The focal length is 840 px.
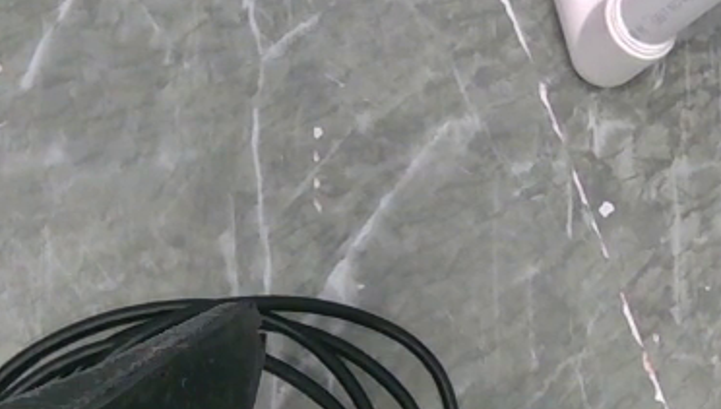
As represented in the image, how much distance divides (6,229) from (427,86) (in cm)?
16.3

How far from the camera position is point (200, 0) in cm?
34.5

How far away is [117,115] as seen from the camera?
1.078 feet

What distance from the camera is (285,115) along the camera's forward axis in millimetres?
341

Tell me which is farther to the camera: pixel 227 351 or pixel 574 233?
pixel 574 233

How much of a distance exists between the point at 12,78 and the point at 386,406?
0.581ft

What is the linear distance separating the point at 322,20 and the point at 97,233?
0.391 feet

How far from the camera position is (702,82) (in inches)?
15.07

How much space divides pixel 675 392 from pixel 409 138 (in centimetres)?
15.9

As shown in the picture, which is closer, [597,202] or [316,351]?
[316,351]

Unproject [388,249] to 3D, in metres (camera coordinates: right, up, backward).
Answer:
(0.013, -0.018, -0.336)

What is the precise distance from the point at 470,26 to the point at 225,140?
0.378 ft

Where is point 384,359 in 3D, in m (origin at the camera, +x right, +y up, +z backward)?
(0.011, -0.059, -0.324)

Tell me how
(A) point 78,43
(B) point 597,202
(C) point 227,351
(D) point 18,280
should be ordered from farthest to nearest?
(B) point 597,202, (A) point 78,43, (D) point 18,280, (C) point 227,351

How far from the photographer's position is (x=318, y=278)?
0.33m

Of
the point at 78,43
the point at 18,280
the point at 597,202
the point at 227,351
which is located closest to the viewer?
the point at 227,351

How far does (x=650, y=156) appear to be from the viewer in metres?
0.37

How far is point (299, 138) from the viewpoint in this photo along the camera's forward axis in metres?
0.34

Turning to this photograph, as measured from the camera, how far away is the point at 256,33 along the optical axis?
1.135ft

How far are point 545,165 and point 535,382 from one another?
0.09 meters

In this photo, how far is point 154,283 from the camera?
31.7cm

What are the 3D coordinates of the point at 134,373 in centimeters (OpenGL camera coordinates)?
(-2.8, -2.2, -11.3)
